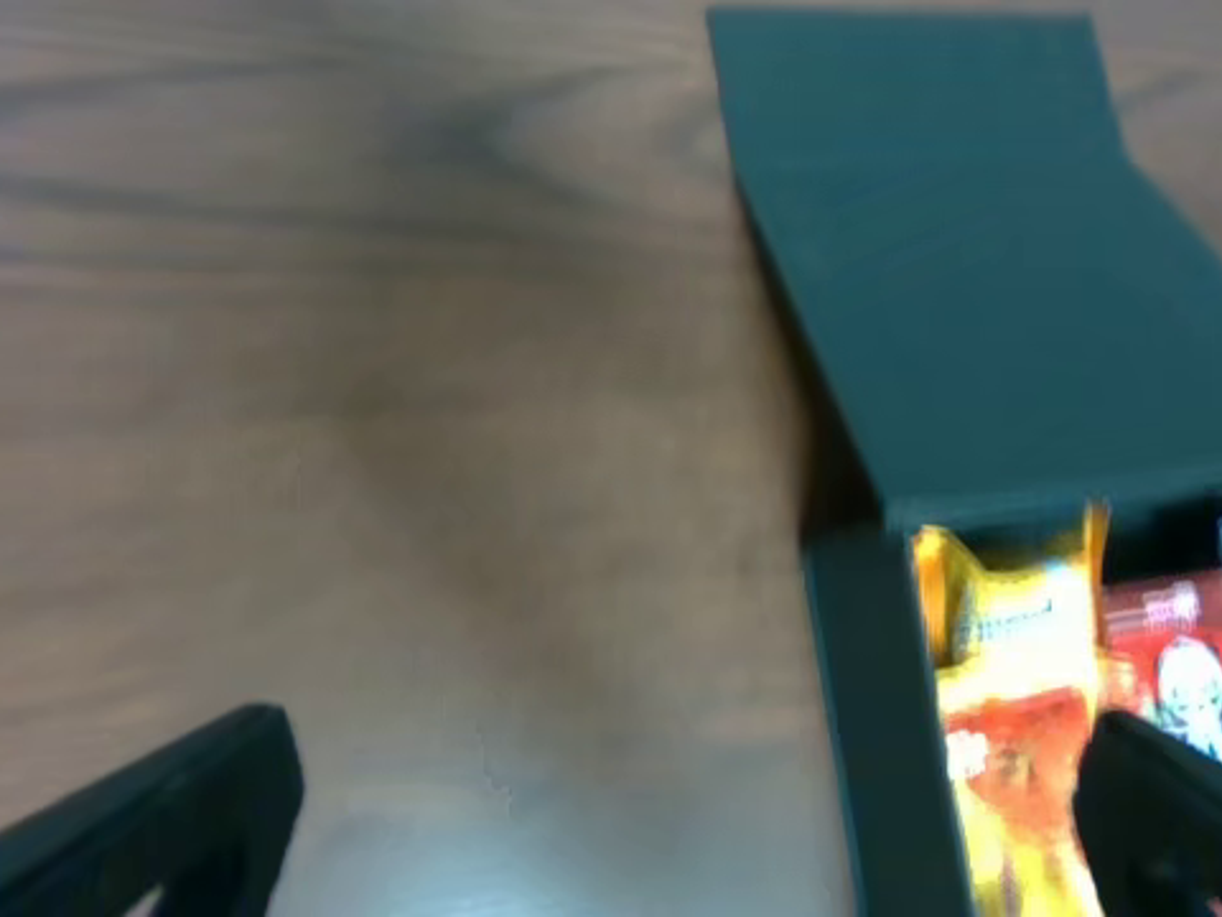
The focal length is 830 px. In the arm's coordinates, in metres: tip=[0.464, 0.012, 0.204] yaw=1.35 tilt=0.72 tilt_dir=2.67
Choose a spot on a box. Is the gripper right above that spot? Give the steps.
Box: pixel (1057, 368)
Going straight down, the gripper lands at: (550, 687)
Offset right in the picture ~ 0.173 m
Offset up in the picture ~ 0.116 m
Picture right, in the arm's axes = (cos(yaw), sin(yaw)) = (cos(1.35), sin(1.35)) = (0.219, 0.976)
Picture up, in the arm's axes = (-sin(yaw), cos(yaw)) = (-0.976, 0.219)
Move = offset right * picture right + offset up * picture up = 0.173 * (0.219, 0.976) + 0.116 * (-0.976, 0.219) = (-0.075, 0.194) m
New position = tip + move = (0.464, 0.012) + (-0.075, 0.194) = (0.389, 0.206) m
Distance to move = sqrt((-0.075)**2 + 0.194**2) = 0.208 m
Lined up (within 0.02 m)? 0.208 >= 0.02, so no
